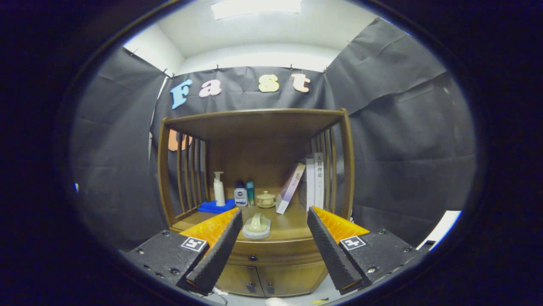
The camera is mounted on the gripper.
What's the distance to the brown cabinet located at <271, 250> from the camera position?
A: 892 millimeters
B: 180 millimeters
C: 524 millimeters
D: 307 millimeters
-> D
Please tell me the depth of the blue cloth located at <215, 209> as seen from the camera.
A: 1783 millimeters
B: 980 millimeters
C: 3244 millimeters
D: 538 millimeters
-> D
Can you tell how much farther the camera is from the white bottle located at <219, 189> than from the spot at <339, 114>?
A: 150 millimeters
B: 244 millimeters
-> B
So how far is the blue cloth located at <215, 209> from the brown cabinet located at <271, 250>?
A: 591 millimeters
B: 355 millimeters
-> B
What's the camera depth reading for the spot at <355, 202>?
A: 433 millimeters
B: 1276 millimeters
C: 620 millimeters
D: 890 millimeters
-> D
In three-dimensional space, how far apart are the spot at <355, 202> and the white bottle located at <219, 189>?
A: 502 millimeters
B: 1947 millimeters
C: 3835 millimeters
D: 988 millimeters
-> D
